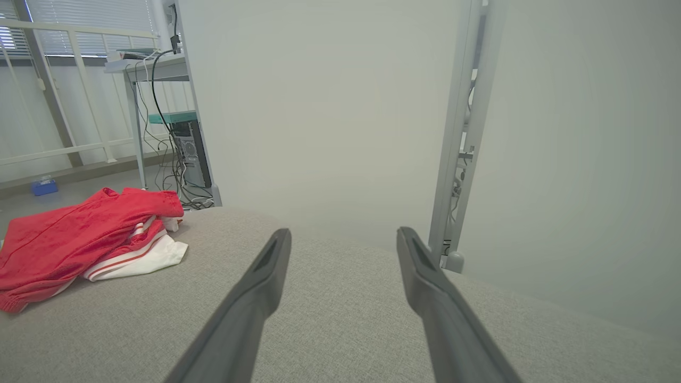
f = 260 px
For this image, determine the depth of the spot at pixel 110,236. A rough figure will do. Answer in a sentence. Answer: It's 37 cm away.
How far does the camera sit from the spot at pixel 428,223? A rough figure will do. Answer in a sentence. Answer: The spot at pixel 428,223 sits about 65 cm away.
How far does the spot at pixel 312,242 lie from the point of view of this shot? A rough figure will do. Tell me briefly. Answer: 46 cm.
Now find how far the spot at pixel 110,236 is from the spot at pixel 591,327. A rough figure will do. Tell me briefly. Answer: ~63 cm
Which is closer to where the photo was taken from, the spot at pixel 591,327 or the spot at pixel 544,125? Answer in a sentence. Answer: I'd say the spot at pixel 591,327.
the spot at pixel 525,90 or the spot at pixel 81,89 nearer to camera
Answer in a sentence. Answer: It looks like the spot at pixel 525,90 is nearer.
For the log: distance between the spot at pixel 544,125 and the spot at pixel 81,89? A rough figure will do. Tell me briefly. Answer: Close to 312 cm.
